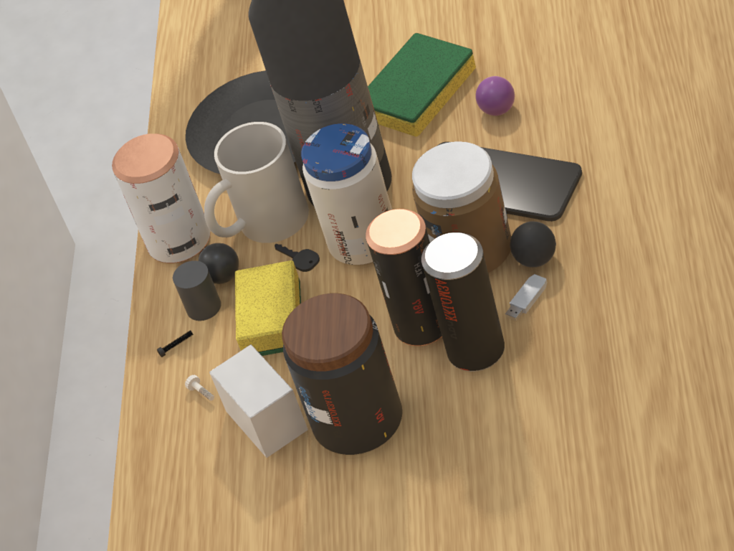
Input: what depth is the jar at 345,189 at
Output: roughly 166 cm
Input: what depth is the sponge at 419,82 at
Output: roughly 186 cm
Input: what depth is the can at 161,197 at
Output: roughly 173 cm
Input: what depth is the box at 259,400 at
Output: roughly 158 cm
